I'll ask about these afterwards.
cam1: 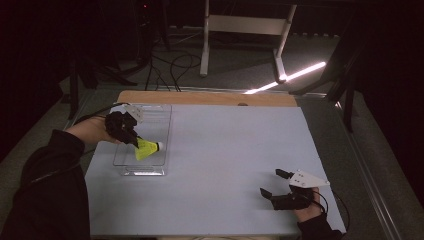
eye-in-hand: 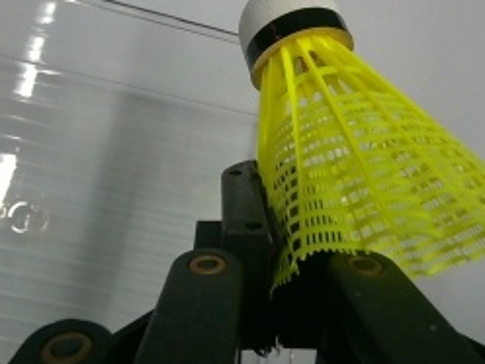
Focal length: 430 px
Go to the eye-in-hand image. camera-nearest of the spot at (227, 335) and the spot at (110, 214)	The spot at (227, 335)
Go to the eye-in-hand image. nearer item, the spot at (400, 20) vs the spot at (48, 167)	The spot at (48, 167)
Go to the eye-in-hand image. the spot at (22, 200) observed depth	20.1 cm
